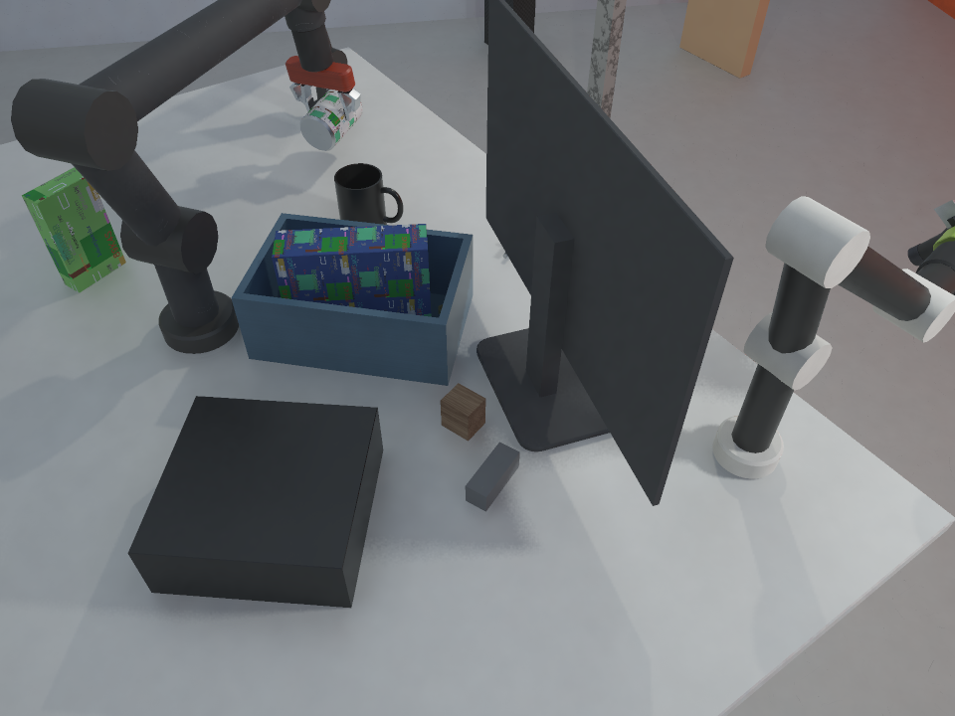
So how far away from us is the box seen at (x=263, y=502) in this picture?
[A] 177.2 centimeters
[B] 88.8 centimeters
B
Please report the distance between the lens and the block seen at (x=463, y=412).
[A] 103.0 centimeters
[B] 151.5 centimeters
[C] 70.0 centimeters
A
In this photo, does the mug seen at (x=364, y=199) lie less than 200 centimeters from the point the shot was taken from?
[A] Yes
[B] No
A
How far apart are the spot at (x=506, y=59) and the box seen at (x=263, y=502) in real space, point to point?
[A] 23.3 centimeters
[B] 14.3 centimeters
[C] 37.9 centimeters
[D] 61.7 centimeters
D
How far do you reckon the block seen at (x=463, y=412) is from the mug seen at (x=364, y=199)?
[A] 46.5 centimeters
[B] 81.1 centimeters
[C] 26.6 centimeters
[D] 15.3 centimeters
A
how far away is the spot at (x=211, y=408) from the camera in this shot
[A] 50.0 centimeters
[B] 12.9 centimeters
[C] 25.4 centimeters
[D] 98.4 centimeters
D
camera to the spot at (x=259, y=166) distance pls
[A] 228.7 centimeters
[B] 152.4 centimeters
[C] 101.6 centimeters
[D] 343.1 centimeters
B
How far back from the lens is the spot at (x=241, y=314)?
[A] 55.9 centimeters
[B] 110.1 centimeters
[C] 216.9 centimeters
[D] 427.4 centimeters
B
